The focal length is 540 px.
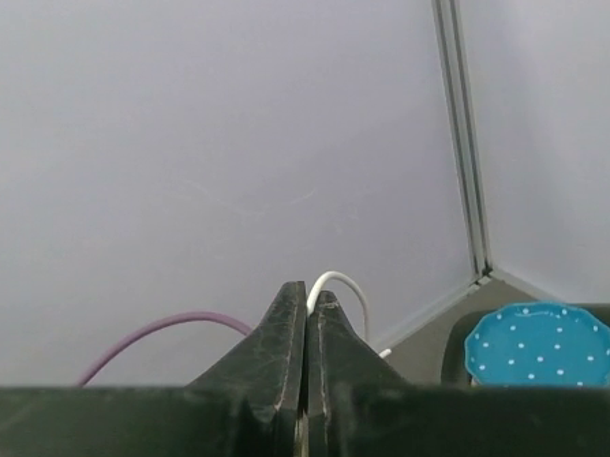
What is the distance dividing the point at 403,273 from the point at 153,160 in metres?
0.492

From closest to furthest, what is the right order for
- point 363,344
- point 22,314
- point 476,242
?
point 363,344, point 22,314, point 476,242

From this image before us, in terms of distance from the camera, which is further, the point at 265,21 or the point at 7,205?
the point at 265,21

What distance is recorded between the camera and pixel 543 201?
843 millimetres

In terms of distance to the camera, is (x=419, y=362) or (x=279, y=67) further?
(x=419, y=362)

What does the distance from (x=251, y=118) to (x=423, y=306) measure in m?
0.510

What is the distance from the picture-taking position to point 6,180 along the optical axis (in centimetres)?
61.3

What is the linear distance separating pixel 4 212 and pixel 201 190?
0.773 feet

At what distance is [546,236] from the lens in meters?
0.873

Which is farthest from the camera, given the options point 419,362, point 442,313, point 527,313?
point 442,313

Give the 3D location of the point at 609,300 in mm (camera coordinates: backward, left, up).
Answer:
(-822, -479, -114)

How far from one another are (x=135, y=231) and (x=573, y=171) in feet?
2.044

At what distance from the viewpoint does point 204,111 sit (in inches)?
27.47

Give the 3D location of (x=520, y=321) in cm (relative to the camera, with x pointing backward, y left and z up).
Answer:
(-78.3, -32.1, -13.8)

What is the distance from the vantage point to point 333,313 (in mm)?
117

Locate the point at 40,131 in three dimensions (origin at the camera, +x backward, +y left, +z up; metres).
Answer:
(-0.615, 0.302, 0.110)

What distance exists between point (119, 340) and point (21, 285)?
5.93 inches

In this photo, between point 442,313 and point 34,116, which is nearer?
point 34,116

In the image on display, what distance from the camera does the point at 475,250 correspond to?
102.1 centimetres

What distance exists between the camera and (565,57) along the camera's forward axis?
2.274 feet

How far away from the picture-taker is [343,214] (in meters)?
0.857

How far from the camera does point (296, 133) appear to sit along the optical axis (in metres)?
0.770

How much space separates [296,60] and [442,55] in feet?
0.846
